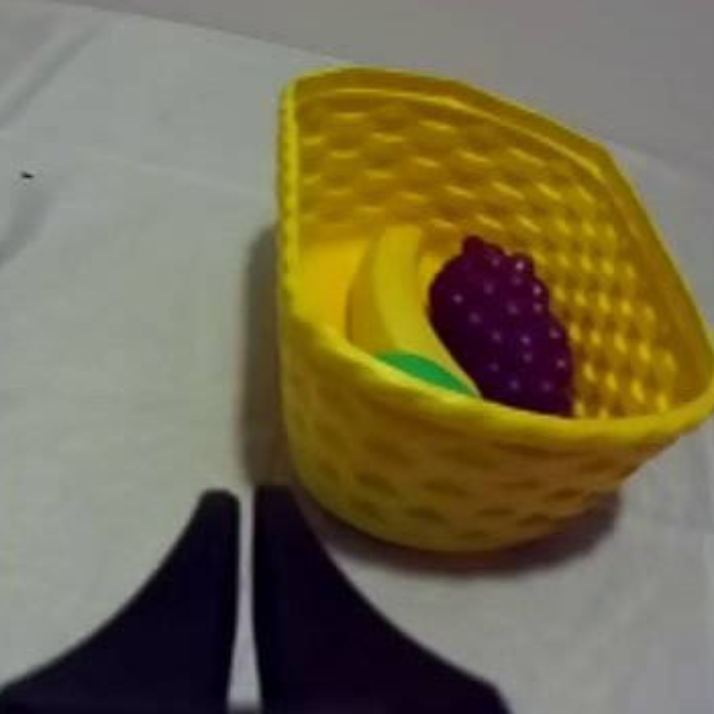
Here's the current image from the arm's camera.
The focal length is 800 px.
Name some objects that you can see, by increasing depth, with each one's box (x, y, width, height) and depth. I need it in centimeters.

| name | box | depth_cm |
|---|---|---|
| green plastic fruit | [377, 353, 98, 45] | 32.7 |
| purple grape bunch | [428, 237, 145, 179] | 36.1 |
| yellow banana | [347, 226, 126, 166] | 36.1 |

